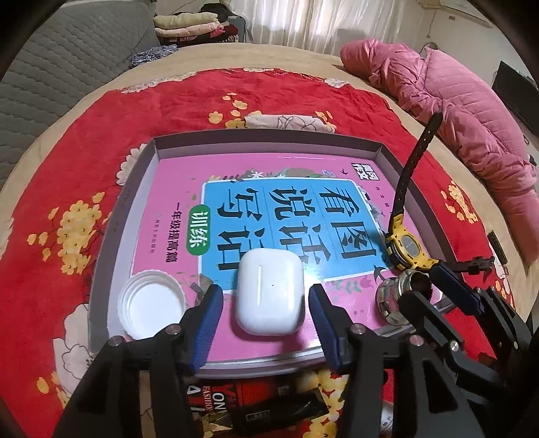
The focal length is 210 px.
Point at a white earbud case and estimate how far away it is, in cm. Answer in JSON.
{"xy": [270, 293], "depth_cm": 12.2}
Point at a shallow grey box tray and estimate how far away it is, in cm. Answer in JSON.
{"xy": [101, 266], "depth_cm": 11.1}
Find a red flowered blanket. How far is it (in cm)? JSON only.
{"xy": [189, 98], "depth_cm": 30.5}
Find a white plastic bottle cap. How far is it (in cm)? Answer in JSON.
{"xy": [152, 308], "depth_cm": 12.0}
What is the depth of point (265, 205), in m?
0.186
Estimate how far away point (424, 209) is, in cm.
18.1
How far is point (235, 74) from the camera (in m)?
0.404
